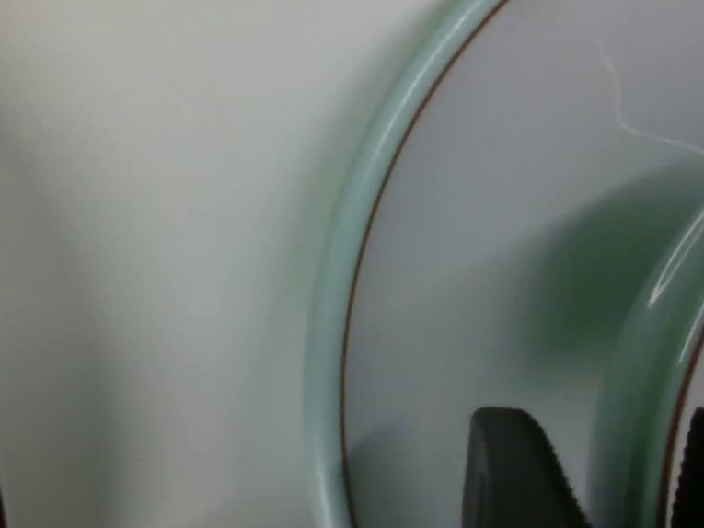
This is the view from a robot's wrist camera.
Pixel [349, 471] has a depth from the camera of 5.2 in.
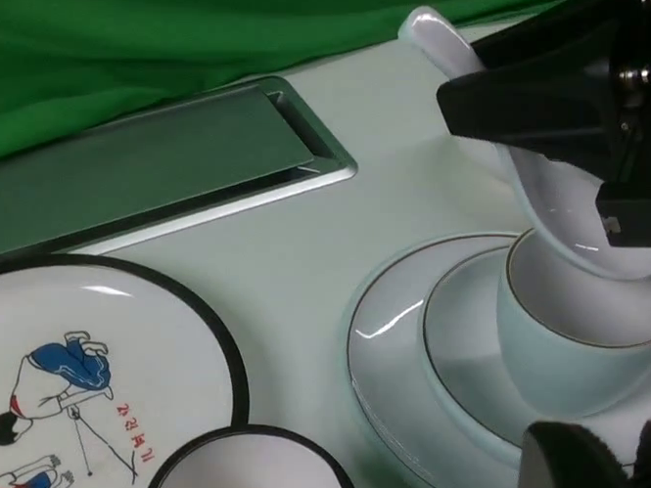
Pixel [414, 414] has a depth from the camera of 15.9 in.
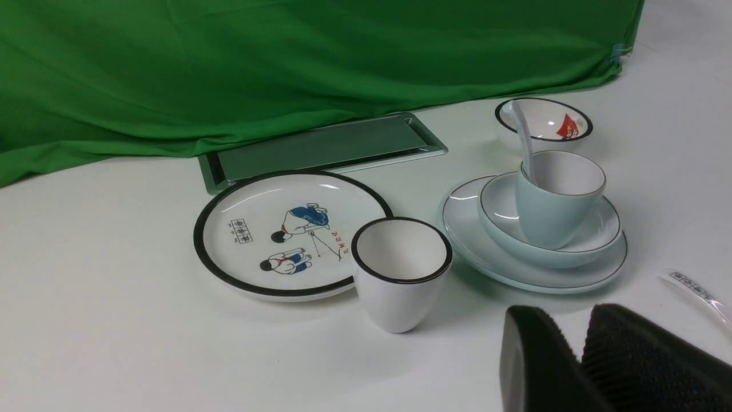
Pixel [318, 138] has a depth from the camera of 25.9 in.
